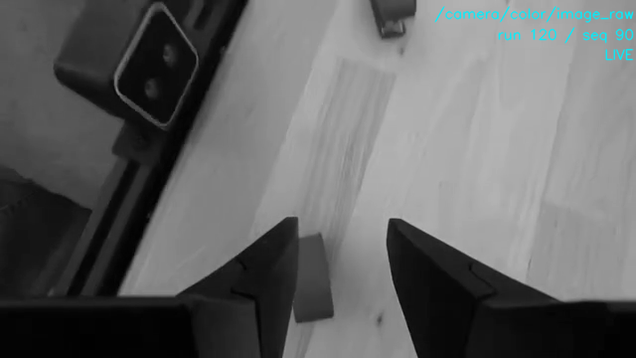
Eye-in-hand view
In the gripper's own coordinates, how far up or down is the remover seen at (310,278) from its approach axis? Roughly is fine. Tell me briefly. Should be 3 cm down.
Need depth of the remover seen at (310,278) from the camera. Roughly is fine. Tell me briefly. I'd say 14 cm.
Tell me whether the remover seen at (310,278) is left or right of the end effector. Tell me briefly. The remover seen at (310,278)? left.
